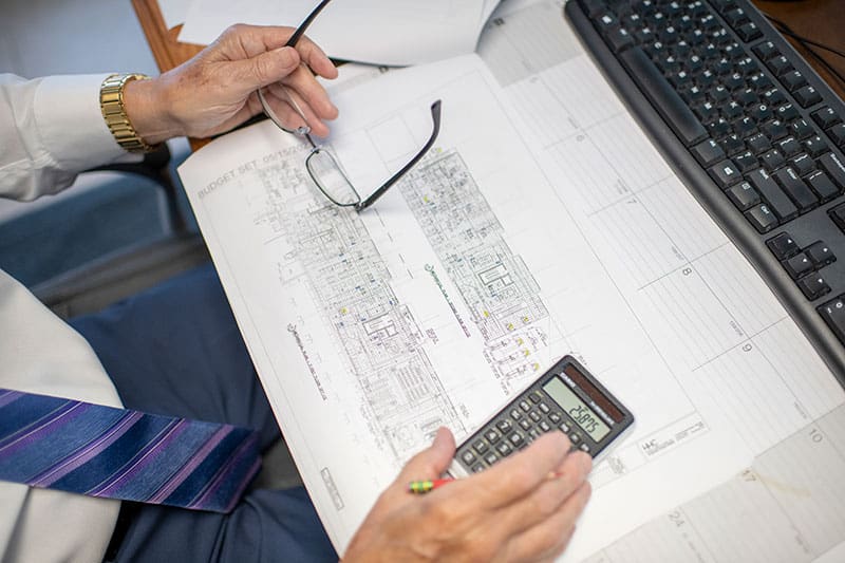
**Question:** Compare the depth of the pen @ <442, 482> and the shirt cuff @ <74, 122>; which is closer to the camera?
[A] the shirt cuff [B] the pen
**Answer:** B

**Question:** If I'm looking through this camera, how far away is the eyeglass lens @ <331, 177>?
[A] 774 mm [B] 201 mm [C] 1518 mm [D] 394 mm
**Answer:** A

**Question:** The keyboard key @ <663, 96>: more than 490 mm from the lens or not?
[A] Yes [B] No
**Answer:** A

